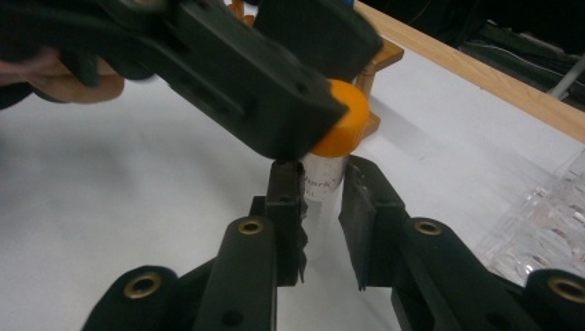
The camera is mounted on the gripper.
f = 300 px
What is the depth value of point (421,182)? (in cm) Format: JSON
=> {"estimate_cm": 25.7}
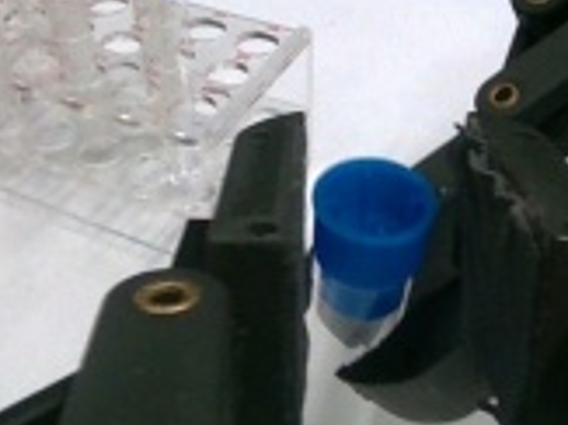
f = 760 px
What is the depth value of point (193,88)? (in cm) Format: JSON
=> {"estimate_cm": 27.9}
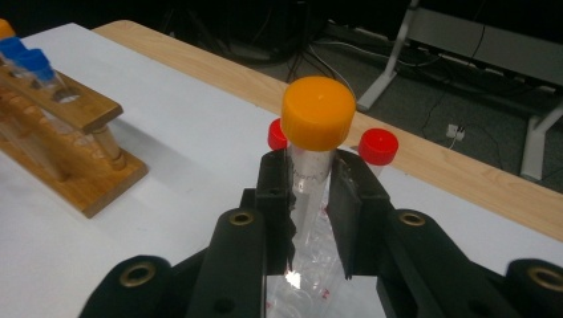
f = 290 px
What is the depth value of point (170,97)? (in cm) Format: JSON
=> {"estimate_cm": 38.2}
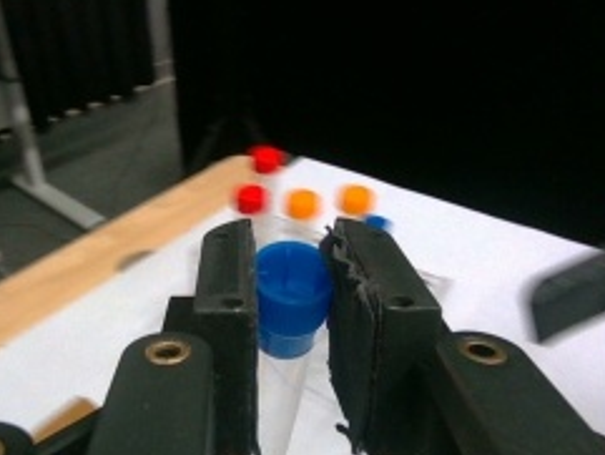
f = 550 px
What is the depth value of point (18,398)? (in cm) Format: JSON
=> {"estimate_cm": 34.1}
